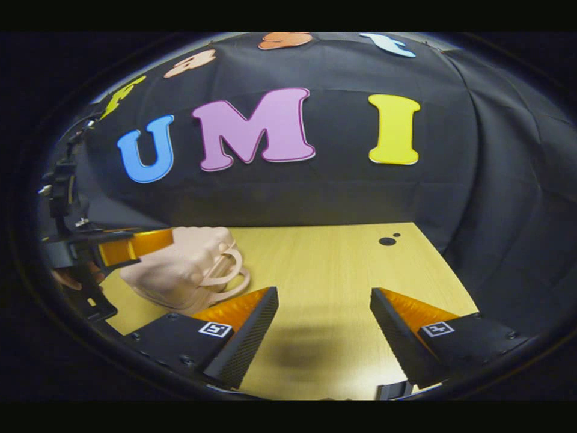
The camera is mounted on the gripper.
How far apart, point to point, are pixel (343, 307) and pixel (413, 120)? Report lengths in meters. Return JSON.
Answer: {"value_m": 0.620}
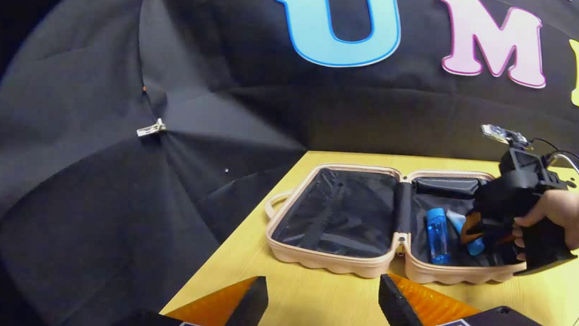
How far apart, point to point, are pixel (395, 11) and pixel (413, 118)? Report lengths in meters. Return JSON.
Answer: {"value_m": 0.358}
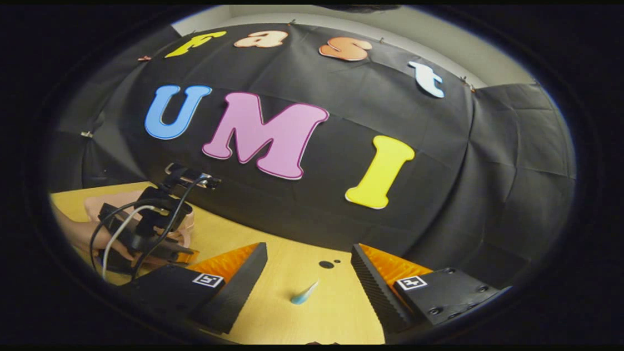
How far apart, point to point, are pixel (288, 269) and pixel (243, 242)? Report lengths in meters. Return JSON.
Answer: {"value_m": 0.185}
